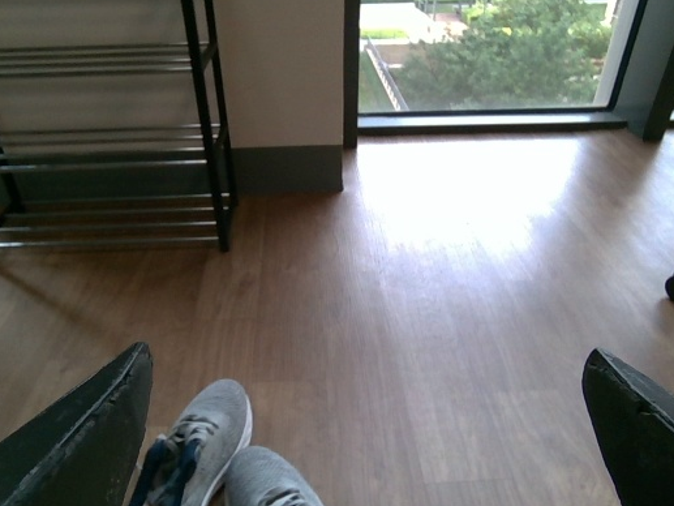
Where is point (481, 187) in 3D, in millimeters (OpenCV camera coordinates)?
(348, -159, 1257)

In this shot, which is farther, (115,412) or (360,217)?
(360,217)

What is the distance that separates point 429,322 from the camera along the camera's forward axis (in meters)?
0.855

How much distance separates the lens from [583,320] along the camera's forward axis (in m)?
0.867

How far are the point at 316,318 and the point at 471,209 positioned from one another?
0.500 metres

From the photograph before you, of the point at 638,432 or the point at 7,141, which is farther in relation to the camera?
the point at 7,141

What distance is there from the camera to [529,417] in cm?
70.6

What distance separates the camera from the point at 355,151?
1.413 metres

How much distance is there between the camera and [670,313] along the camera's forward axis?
0.883 m

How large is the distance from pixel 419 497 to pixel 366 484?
0.062m

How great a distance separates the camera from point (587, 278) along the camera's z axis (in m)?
0.962

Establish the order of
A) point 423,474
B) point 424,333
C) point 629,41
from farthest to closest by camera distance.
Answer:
1. point 629,41
2. point 424,333
3. point 423,474

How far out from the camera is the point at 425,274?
0.961 meters

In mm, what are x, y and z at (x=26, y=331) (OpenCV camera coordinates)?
(-497, 126, 817)

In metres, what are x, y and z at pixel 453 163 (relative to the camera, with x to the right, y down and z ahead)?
(0.304, -0.235, 1.368)

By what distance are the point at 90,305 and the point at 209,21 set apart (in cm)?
58.7

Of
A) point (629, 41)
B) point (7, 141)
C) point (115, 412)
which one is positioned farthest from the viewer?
point (629, 41)

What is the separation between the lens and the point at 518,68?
1642mm

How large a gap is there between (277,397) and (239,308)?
0.200 m

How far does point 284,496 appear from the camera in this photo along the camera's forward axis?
0.536 m

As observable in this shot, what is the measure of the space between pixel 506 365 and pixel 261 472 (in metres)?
0.404

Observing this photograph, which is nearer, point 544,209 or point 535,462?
point 535,462

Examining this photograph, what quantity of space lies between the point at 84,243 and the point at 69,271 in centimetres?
8.3
